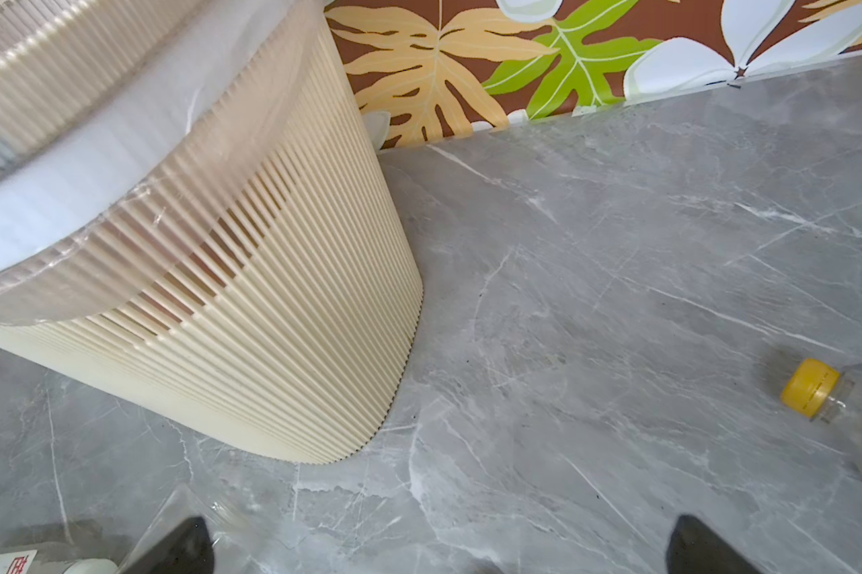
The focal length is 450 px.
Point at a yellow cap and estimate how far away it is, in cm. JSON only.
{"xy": [814, 380], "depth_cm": 25.4}
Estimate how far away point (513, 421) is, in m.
0.33
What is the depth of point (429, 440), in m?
0.34
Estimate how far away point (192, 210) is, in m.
0.17
